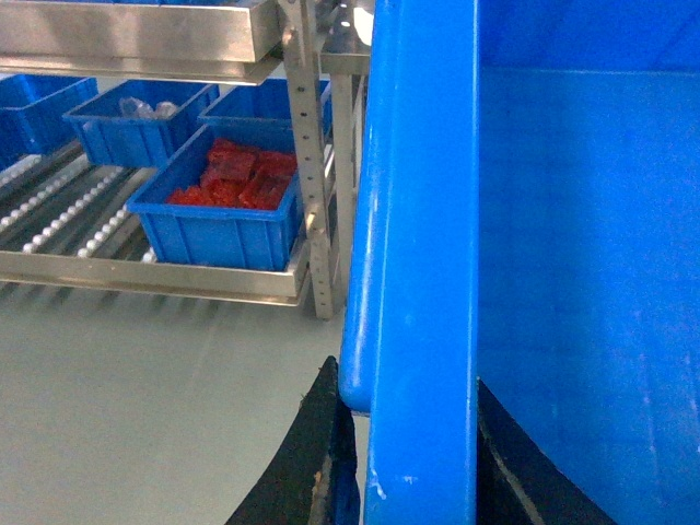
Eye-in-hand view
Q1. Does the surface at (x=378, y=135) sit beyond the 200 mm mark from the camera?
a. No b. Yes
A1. a.

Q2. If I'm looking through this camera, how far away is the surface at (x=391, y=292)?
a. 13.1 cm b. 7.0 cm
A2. b.

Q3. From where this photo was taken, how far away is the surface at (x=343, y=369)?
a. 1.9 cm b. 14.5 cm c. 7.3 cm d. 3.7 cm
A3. c.

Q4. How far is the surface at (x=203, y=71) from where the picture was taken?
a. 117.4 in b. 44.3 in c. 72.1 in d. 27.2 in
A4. d.

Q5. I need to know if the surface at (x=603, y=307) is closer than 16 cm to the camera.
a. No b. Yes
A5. a.

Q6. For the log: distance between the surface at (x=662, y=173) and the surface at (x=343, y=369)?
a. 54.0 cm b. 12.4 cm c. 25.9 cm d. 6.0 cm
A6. c.

